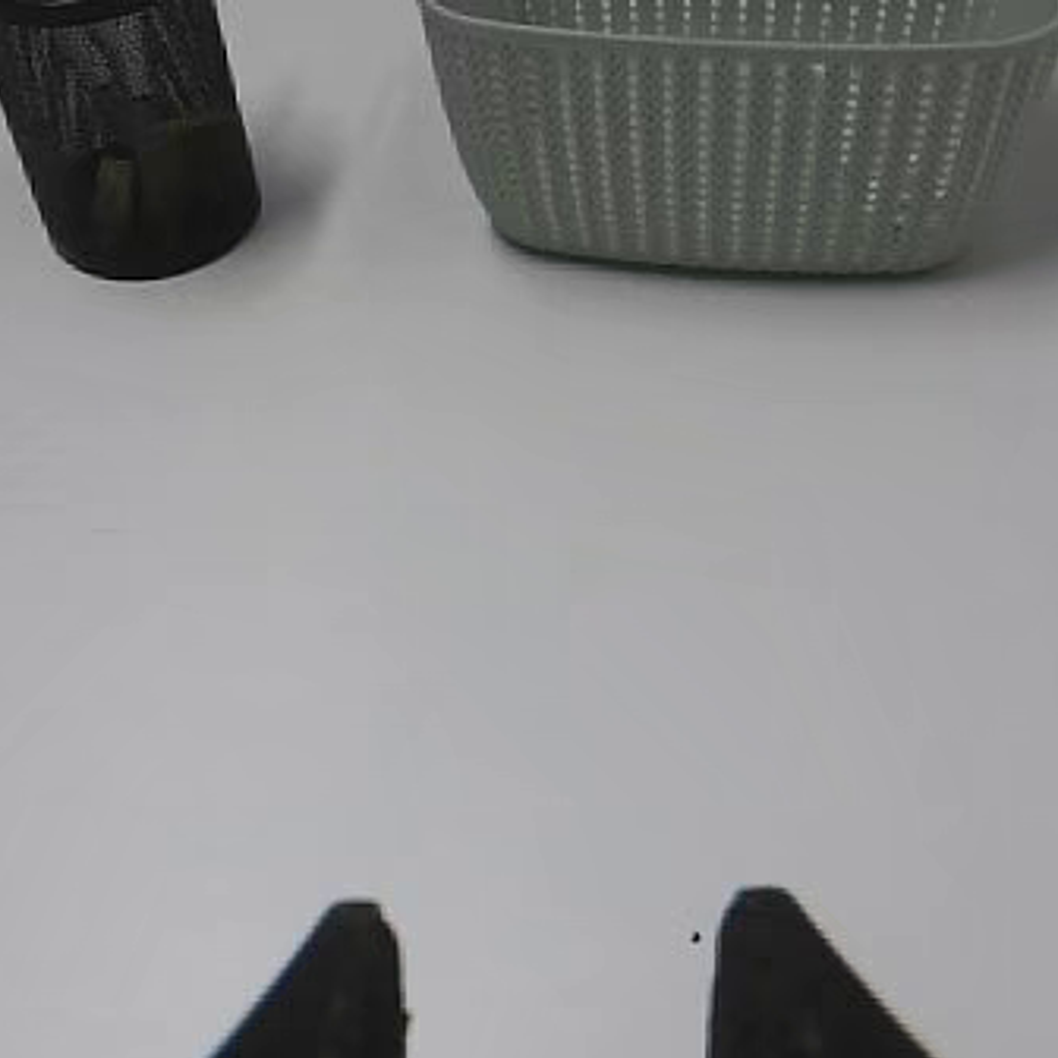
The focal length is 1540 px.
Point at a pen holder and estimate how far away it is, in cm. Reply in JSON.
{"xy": [111, 86], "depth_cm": 48.1}
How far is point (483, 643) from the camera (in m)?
0.426
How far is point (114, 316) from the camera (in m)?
0.517
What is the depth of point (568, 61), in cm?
45.7
